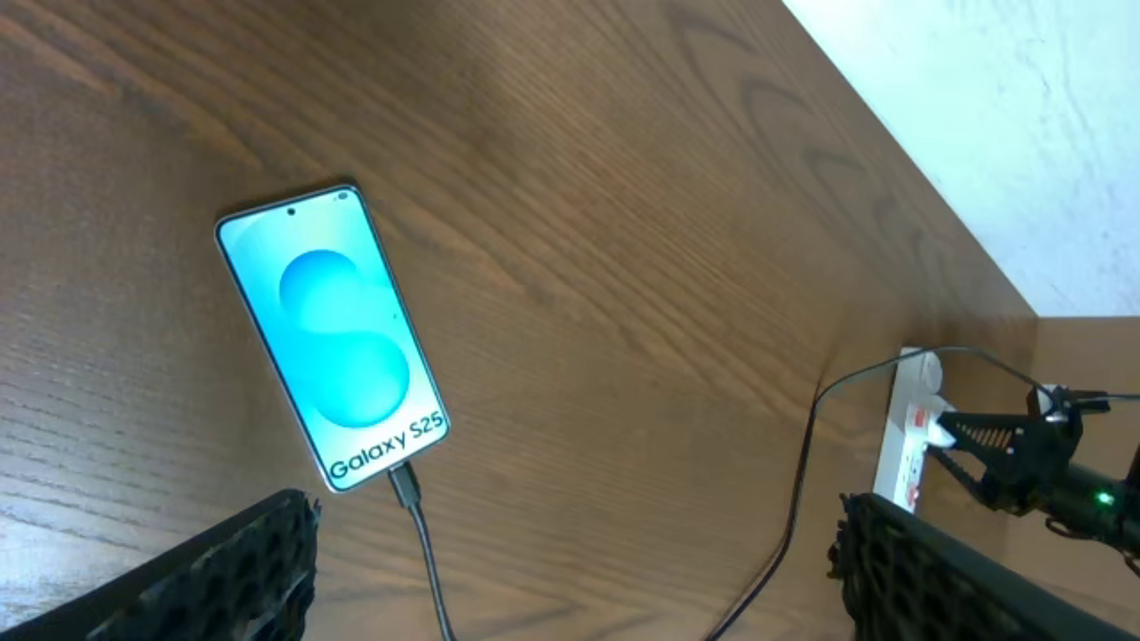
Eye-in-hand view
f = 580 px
A grasp on the phone requires a jaw opening of about 2.6 inches.
The span of the phone along its longest direction is 5.7 inches.
The camera depth at the phone is 11.0 inches.
